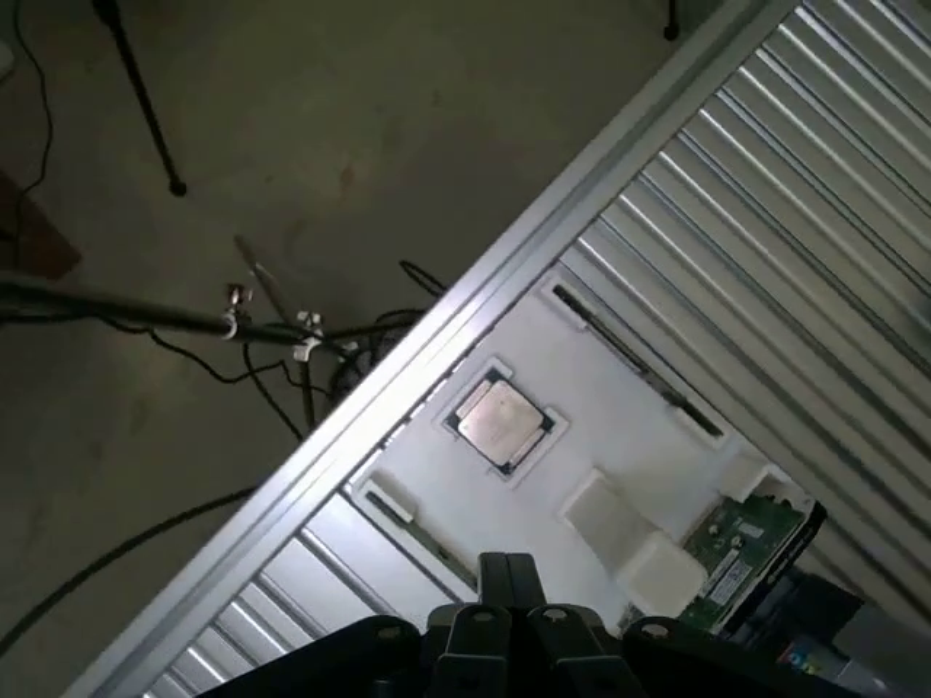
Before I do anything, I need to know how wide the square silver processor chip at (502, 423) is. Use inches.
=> 2.1 inches
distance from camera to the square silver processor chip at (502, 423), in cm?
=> 34.8 centimetres
